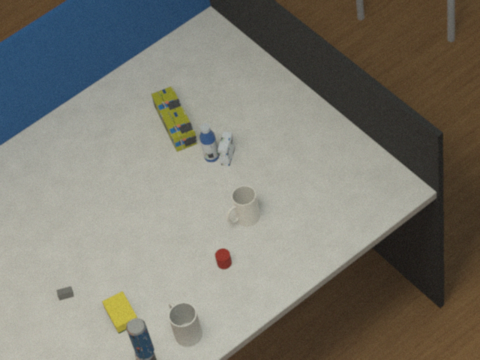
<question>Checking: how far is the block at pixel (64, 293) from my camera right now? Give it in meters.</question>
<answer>3.86 metres.</answer>
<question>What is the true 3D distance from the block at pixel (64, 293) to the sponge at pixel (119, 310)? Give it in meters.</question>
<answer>0.19 metres.</answer>
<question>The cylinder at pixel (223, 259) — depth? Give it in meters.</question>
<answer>3.84 metres.</answer>
